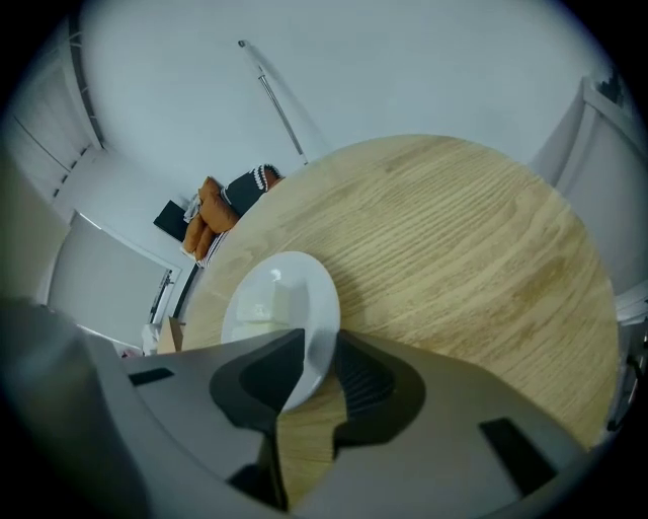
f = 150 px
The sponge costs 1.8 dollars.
Tell me the distance from the viewpoint to the spot at pixel x=414, y=150. Report lengths in cm. A rough figure will do. Say it as you would aloud.
sixteen centimetres

I want to know how far the round wooden worktop at x=457, y=243 is from the camera. Report lengths in cm. A rough figure will do. Say it as you would aloud.
nine centimetres

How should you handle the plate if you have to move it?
I should grip it gently by the rim and keep it level so that what's on it doesn't slide off.

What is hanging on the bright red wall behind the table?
The wall is white, not red.

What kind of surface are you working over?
I'm working over a round table with a light wood-grain top.

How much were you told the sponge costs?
I was told the sponge costs 1.8 dollars.

Depth of the spot at pixel x=410, y=232 from the viewer (cm)? A rough figure will do. Say it as you would aloud.
twelve centimetres

